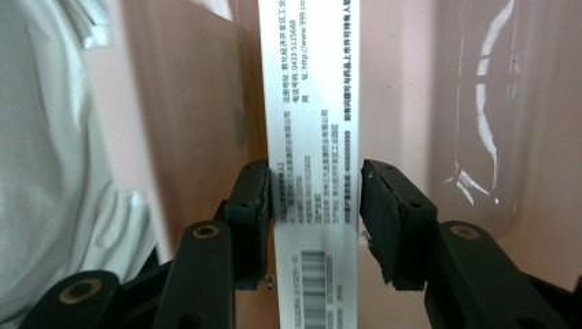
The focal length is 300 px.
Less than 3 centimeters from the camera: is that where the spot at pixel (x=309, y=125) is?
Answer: No
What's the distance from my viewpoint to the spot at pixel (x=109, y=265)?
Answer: Approximately 27.3 centimeters
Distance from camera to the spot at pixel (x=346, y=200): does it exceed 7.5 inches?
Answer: No
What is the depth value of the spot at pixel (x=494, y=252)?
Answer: Approximately 6.1 centimeters
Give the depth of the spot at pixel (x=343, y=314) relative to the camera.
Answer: Approximately 8.9 centimeters
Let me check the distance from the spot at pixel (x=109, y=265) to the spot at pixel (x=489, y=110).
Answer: Approximately 32.3 centimeters
